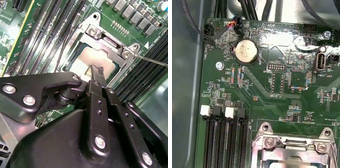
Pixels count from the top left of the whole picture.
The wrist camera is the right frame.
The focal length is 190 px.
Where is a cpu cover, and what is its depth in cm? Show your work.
Position in the image: (290, 152)
Endpoints: (252, 159), (334, 163)
Apparent size = √((334 - 252)² + (163 - 159)²) = 82 px
Actual size ≈ 7.3 cm
Depth = focal length × actual size / apparent size = 190 × 7.3 / 82 = 16.9 cm
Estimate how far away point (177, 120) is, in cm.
14.5
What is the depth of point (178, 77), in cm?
14.2
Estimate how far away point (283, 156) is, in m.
0.164
